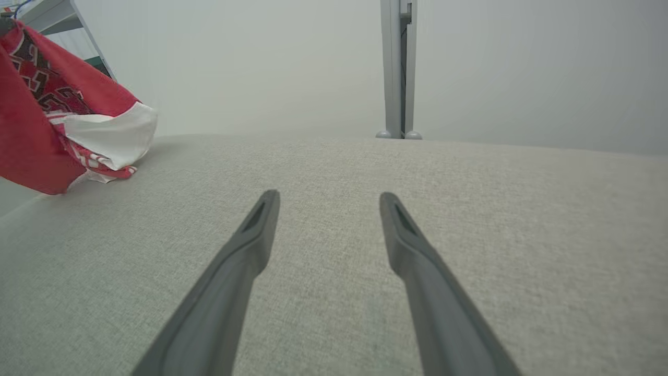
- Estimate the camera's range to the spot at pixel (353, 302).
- 6.0 in
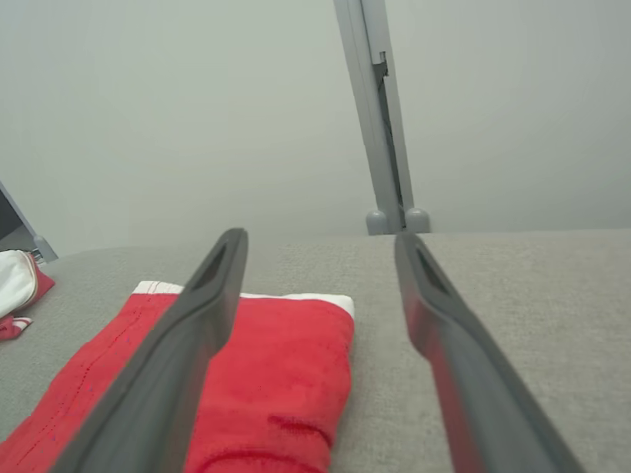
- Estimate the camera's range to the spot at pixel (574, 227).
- 21.8 in
